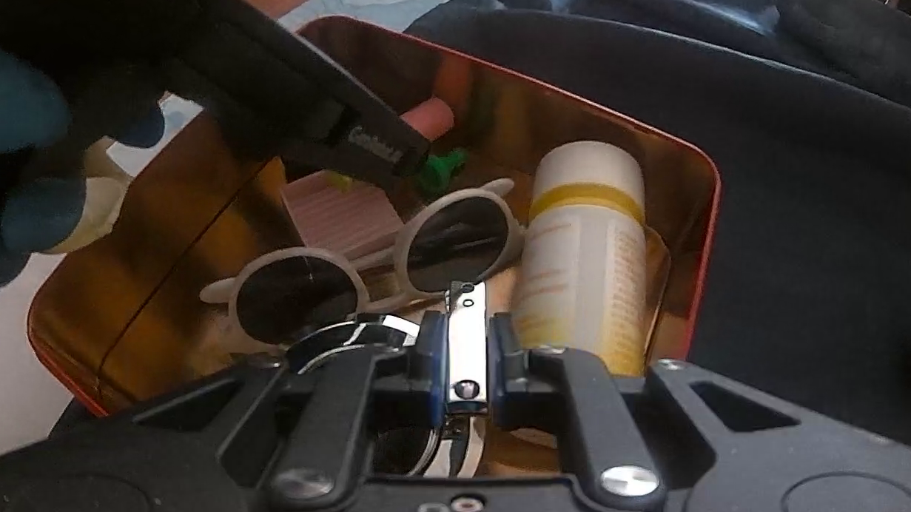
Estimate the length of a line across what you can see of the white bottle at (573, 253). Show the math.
Actual span ≈ 4.1 cm
Edges: (524, 248), (644, 262)
Span in pixels = √((644 - 524)² + (262 - 248)²) = 121 px
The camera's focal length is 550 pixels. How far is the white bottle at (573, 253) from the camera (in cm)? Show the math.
Distance = focal length × actual span / span in pixels = 550 × 4.1 / 121 = 18.6 cm
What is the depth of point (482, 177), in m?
0.25
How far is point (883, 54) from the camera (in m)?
0.32
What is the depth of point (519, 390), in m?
0.09
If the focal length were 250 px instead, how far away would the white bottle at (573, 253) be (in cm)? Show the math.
Distance = focal length × actual span / span in pixels = 250 × 4.1 / 121 = 8.5 cm
